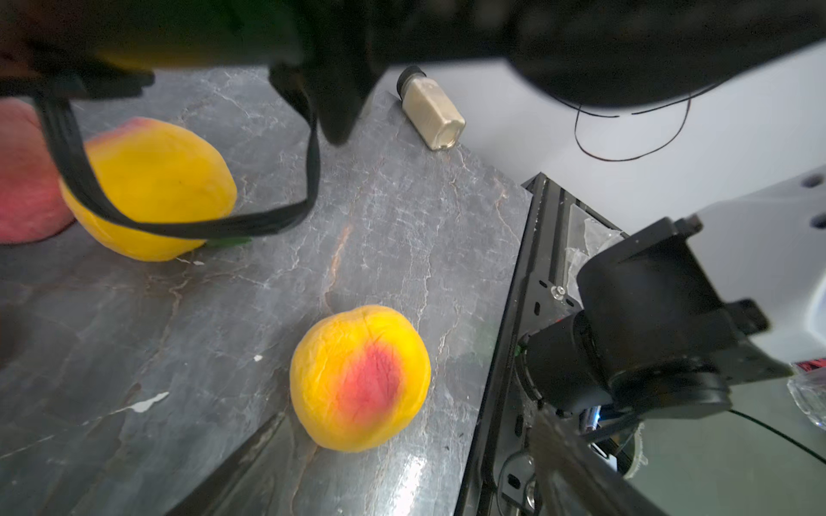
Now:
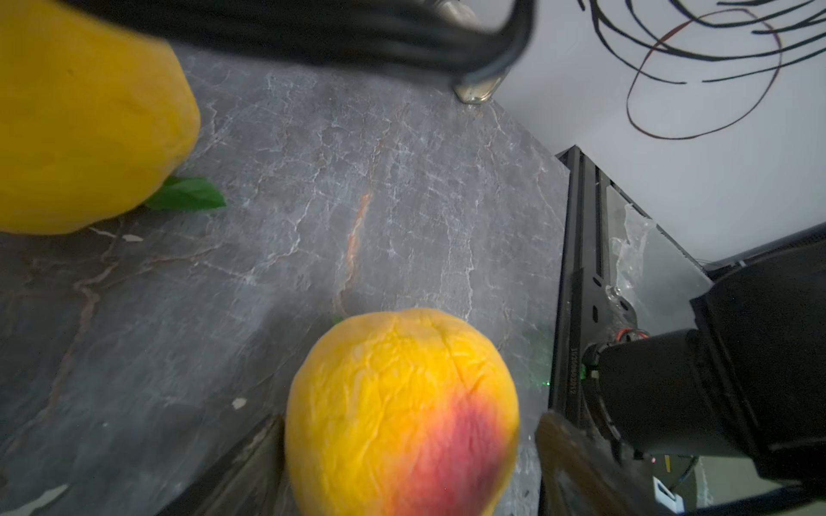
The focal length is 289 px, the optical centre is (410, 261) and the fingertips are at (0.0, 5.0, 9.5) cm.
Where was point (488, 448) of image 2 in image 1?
[389, 368]
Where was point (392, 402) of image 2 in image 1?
[331, 352]
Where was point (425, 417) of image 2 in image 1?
[348, 356]
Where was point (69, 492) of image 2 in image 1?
[169, 396]
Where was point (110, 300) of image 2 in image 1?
[187, 298]
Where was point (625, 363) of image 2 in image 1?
[539, 339]
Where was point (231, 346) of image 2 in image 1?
[253, 325]
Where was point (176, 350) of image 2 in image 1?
[222, 326]
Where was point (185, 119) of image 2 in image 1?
[228, 193]
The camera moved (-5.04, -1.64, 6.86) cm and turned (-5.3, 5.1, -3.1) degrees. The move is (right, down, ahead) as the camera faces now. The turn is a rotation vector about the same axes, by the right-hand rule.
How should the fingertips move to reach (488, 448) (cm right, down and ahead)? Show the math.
In image 1: (389, 368)
Lens distortion: small
With the camera's turn undone = (389, 368) rotated by (5.3, -5.1, 3.1) degrees = (359, 338)
Disparity in x = 359 - 488 = -129 px
Pixels from centre = 359 - 410 = -51 px
Depth = (focal length * move right - pixels from centre * move ahead) / disparity = (289 * (-5.04) - (-51) * 6.86) / (-129) = (-1456.56 - (-349.86)) / (-129) = -1106.7 / (-129) = 8.6 cm
Right of the camera: about 2.3 cm
Down from the camera: about 5.2 cm
Offset = (right, down, depth) - fingertips = (2.3, 5.2, 8.6) - (0.0, 5.0, 9.5) = (2.3, 0.2, -0.9) cm
Between the fingers? maybe
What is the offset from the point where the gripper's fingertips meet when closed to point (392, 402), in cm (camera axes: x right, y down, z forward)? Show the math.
In image 1: (331, 352)
Lens distortion: small
With the camera's turn undone = (331, 352) rotated by (5.3, -5.1, 3.1) degrees = (301, 320)
Disparity in x = 301 - 392 = -91 px
Pixels from centre = 301 - 410 = -109 px
Depth = (focal length * move right - pixels from centre * move ahead) / disparity = (289 * (-5.04) - (-109) * 6.86) / (-91) = (-1456.56 - (-747.74)) / (-91) = -708.82 / (-91) = 7.8 cm
Right of the camera: about -0.5 cm
Down from the camera: about 3.6 cm
Offset = (right, down, depth) - fingertips = (-0.5, 3.6, 7.8) - (0.0, 5.0, 9.5) = (-0.5, -1.4, -1.7) cm
Between the fingers? no
